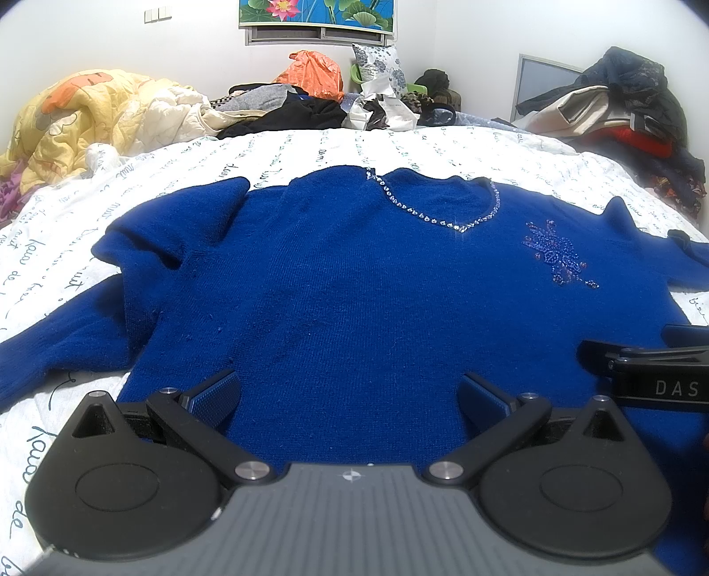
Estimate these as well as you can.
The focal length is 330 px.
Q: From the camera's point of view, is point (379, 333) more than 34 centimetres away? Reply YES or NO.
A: NO
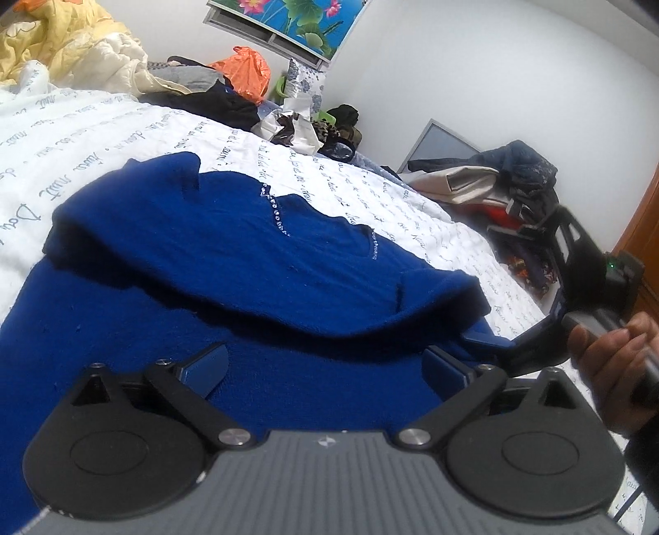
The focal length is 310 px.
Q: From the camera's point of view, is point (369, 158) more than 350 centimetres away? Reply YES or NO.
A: NO
